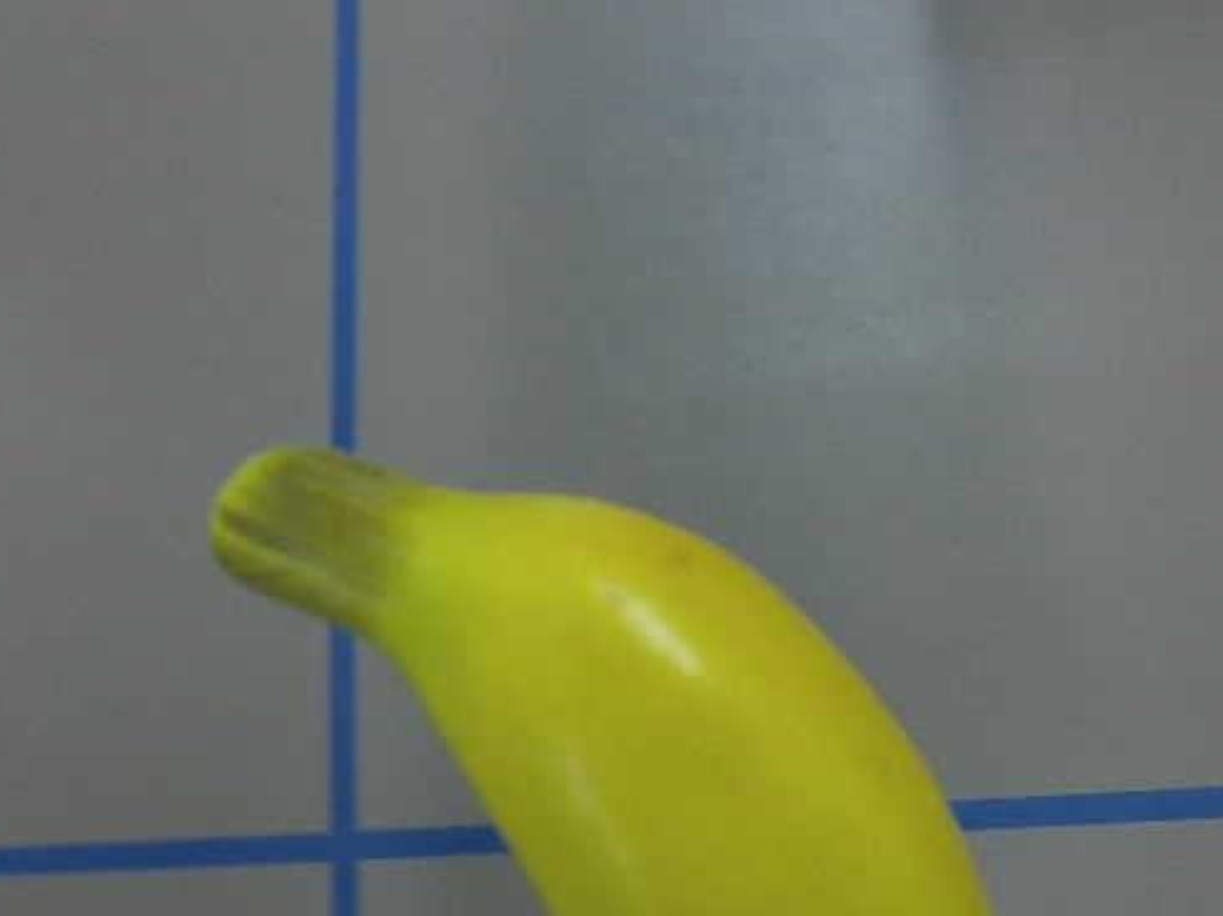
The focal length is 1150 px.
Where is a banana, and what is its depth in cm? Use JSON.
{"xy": [735, 834], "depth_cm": 12.2}
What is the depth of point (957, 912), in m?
0.12
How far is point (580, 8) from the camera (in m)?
0.46
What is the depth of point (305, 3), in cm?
47.5
